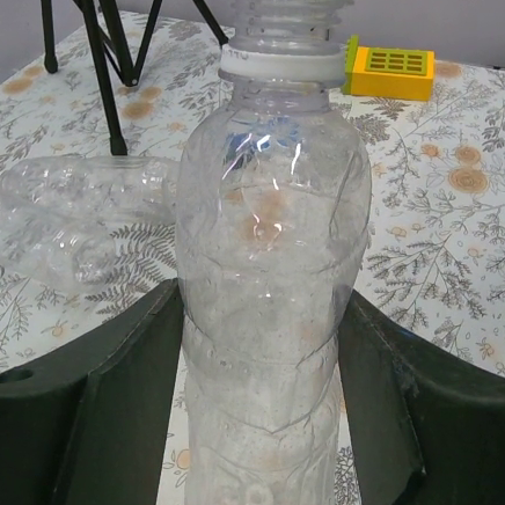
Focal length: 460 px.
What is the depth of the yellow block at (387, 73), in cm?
54.6
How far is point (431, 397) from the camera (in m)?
0.063
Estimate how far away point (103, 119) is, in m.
0.573
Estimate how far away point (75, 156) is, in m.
0.527
